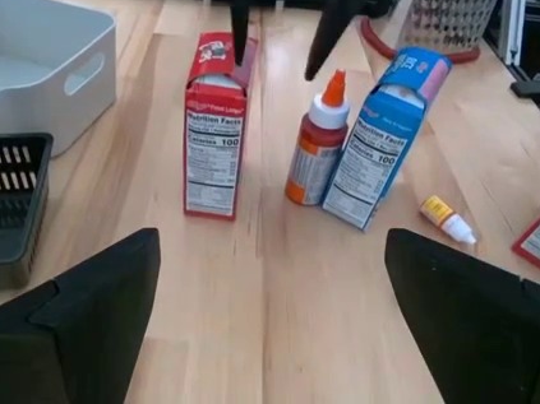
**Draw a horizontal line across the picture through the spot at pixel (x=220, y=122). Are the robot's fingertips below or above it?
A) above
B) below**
B

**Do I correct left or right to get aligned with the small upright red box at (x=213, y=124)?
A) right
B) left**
B

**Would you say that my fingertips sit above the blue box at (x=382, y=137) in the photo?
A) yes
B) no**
B

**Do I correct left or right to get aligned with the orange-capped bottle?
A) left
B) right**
B

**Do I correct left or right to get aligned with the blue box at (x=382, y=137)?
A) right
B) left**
A

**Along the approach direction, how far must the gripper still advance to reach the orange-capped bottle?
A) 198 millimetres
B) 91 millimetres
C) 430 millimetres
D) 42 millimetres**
A

